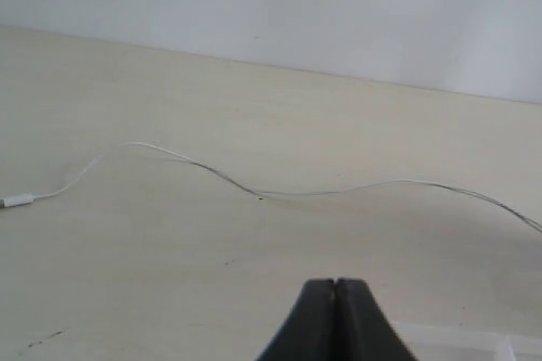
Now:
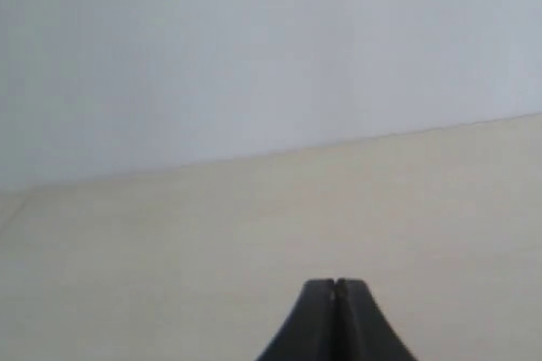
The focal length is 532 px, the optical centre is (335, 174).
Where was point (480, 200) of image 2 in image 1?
[420, 158]
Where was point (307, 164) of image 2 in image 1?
[259, 76]
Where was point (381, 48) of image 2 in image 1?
out of view
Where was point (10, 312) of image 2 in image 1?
out of view
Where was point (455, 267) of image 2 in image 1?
[382, 213]
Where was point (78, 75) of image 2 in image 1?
out of view
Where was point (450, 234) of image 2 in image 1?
[384, 182]
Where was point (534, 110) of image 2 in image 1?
[491, 89]
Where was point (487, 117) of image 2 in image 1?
[446, 83]
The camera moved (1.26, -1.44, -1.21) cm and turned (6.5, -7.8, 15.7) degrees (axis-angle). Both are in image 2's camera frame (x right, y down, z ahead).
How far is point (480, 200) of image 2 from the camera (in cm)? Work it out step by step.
Same point in image 1: (420, 158)
Lens distortion: small
Without the rotation = (420, 158) rotated by (-6.5, 7.8, -15.7) degrees = (496, 185)
Parallax in x = 496 − 480 = 16 px
Pixels from centre = 496 − 335 = 161 px
Depth = (focal length × move right − pixels from centre × move ahead) ÷ parallax = (532 × 1.26 − 161 × (-1.21)) ÷ 16 = (670.32 − (-194.81)) ÷ 16 = 865.13 ÷ 16 = 54.1 cm
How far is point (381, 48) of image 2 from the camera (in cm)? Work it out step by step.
Same point in image 1: out of view, so can't triangulate
Depth ≈ 64.6 cm
